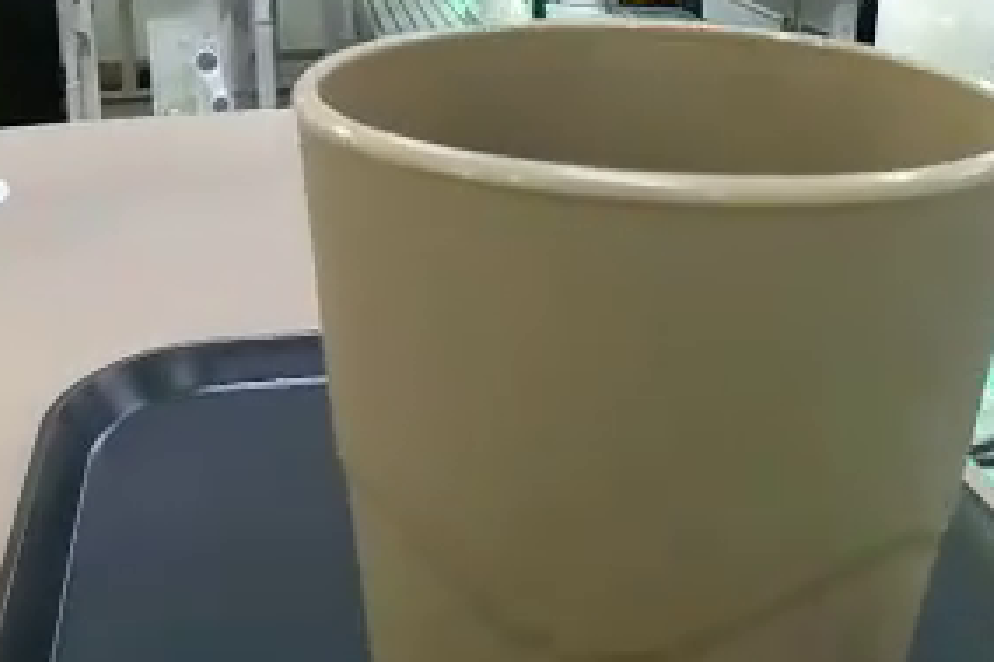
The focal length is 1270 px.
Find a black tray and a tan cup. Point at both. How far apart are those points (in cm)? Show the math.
Black tray: pixel (180, 593), depth ≈ 31.4 cm
Tan cup: pixel (670, 285), depth ≈ 11.3 cm
Gap in the image plane ≈ 12.7 cm
Depth gap = 31.4 - 11.3 = 20.1 cm
Total distance = √(gap in the image plane² + depth gap²) = √(12.7² + 20.1²) = 23.8 cm
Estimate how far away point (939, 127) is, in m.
0.158
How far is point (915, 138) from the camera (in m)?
0.162
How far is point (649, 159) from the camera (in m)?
0.188
